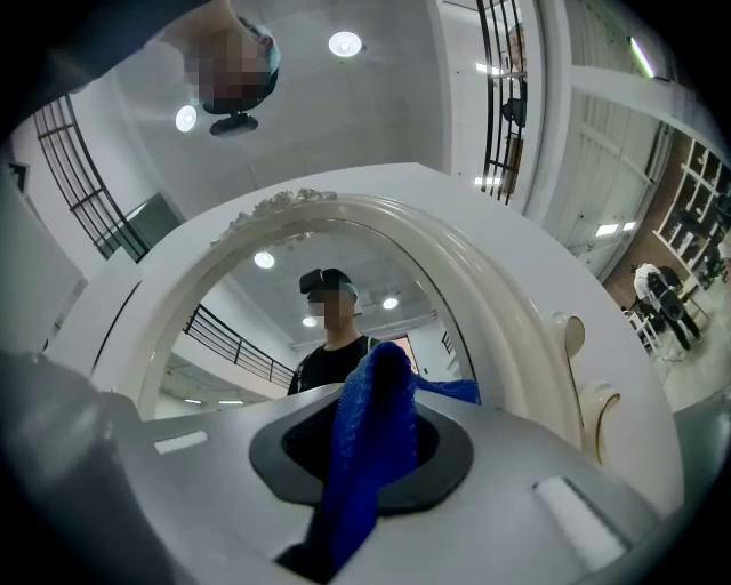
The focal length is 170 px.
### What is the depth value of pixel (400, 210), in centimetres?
20.4 centimeters

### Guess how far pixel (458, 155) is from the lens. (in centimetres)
304.8 centimeters

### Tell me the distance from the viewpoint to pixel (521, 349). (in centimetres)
8.5 centimeters

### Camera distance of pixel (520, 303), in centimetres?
9.7 centimeters

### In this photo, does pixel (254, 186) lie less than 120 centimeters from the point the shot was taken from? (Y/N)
N

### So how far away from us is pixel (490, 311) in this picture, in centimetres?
10.7 centimeters

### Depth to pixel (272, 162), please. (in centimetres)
282.8 centimeters

